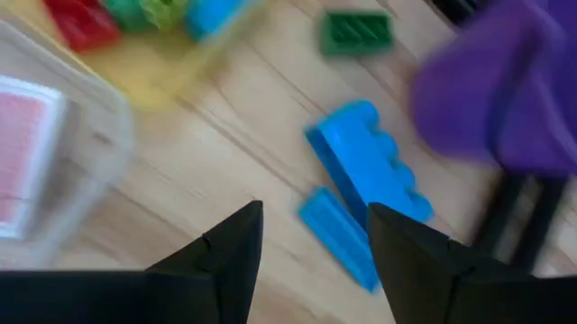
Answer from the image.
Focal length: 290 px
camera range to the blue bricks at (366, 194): 23.2 cm
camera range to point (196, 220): 22.1 cm
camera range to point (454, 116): 23.3 cm
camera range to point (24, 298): 3.5 cm
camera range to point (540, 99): 16.8 cm
